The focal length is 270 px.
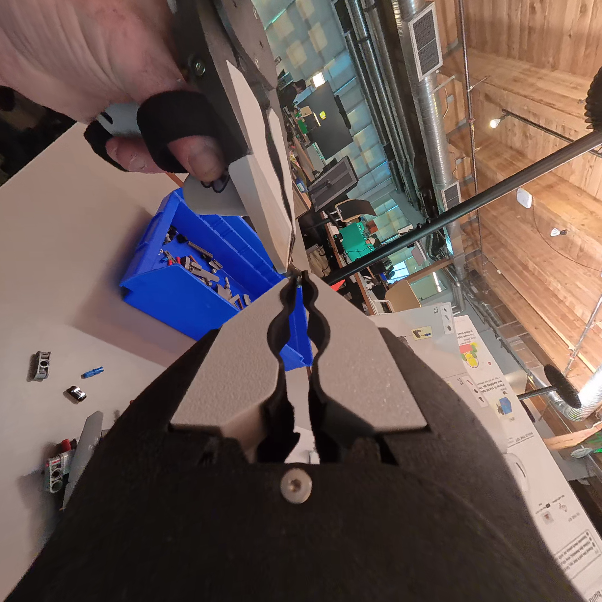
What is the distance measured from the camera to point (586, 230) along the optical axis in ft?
10.109

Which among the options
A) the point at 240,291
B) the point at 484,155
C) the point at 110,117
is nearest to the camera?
the point at 110,117

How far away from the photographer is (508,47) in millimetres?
3297

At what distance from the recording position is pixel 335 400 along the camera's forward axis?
0.069m

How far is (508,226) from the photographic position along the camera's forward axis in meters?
4.878

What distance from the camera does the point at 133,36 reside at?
11.9 cm

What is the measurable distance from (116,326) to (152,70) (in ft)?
0.836

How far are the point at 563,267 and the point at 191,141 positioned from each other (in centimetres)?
567.0

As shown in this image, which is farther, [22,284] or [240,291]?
[240,291]

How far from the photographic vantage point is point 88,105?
15.2 cm

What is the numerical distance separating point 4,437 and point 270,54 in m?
0.318

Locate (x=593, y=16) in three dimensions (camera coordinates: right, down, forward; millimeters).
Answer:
(2528, -2459, 2331)

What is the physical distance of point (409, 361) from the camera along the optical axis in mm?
81

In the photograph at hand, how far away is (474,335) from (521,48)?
455.8 centimetres

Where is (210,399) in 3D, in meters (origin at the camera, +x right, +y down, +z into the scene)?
(-0.024, 0.026, 0.069)

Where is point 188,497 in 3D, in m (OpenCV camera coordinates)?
(-0.020, 0.035, 0.047)

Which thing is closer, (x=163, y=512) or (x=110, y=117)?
(x=163, y=512)

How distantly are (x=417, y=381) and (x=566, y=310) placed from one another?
6.592 metres

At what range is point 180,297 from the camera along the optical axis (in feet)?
1.006

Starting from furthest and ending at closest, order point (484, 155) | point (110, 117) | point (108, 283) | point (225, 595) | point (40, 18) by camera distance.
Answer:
point (484, 155) → point (108, 283) → point (110, 117) → point (40, 18) → point (225, 595)

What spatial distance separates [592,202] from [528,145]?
123.8cm

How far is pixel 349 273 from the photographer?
1146 millimetres

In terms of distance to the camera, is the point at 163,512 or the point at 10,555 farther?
the point at 10,555
